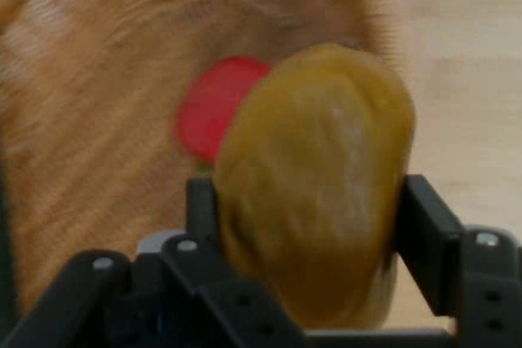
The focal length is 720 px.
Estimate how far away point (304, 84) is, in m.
0.167
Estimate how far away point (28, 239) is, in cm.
48.1
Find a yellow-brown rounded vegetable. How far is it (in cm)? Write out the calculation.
Position in the image: (311, 167)
Endpoints: (215, 172), (398, 196)
Size in the image = √((398 − 215)² + (196 − 172)²) = 185 px
Actual size ≈ 4.2 cm
Depth = focal length × actual size / size in the image = 720 × 4.2 / 185 = 16.3 cm
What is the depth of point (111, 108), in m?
0.480
